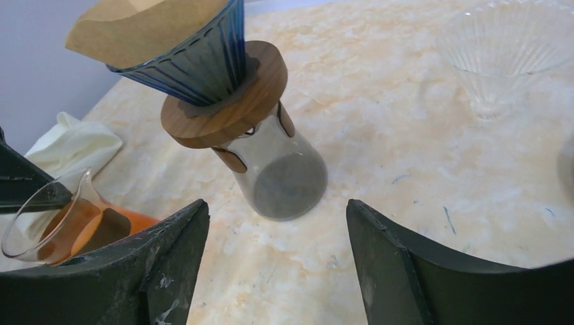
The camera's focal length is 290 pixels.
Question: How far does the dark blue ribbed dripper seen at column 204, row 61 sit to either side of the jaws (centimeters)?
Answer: I'd say 4.2 cm left.

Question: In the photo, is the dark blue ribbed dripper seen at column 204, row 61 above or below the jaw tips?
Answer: In the photo, the dark blue ribbed dripper seen at column 204, row 61 is above the jaw tips.

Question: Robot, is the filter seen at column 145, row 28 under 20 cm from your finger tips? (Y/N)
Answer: Y

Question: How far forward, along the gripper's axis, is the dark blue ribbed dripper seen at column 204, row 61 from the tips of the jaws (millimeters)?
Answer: 68 mm in the pointing direction.

